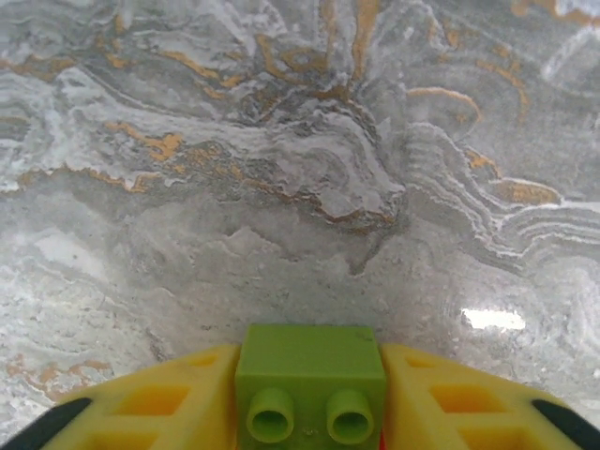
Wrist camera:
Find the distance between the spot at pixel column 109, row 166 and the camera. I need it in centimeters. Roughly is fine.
about 8 cm
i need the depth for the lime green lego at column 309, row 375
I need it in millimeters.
about 74 mm
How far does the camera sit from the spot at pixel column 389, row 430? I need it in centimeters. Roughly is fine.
about 8 cm
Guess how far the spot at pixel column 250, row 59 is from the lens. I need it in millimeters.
about 75 mm
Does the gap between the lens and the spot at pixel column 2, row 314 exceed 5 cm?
yes
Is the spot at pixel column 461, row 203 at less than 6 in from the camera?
yes
